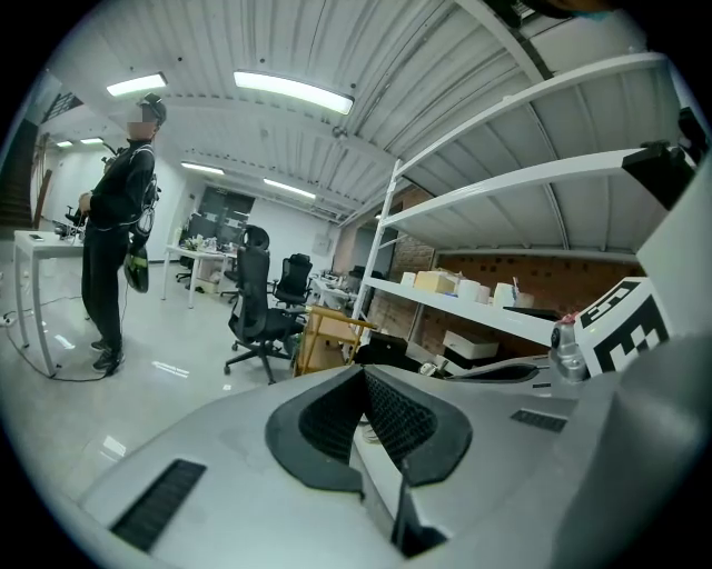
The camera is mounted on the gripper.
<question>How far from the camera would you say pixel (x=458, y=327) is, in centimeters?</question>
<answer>around 107.9 cm</answer>
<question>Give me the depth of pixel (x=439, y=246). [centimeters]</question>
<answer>around 125.7 cm</answer>
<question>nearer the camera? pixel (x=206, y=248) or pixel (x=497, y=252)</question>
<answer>pixel (x=497, y=252)</answer>
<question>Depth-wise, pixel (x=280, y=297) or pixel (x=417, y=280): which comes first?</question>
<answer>pixel (x=417, y=280)</answer>
